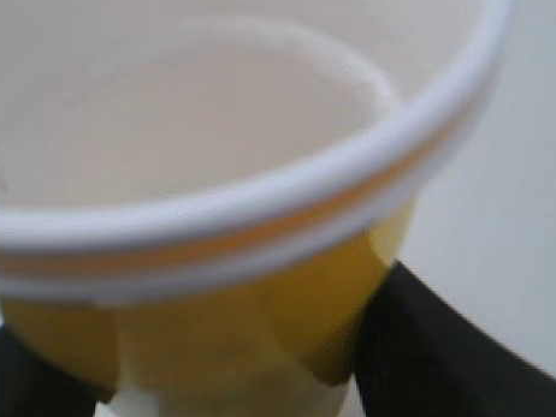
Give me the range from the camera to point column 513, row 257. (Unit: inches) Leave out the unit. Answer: 7
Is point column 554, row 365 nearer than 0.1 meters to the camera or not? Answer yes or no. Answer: no
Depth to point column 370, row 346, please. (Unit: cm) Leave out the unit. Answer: 11
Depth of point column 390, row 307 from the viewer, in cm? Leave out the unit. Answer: 10
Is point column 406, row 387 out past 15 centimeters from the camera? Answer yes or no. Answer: no
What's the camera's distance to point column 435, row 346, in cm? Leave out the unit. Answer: 9
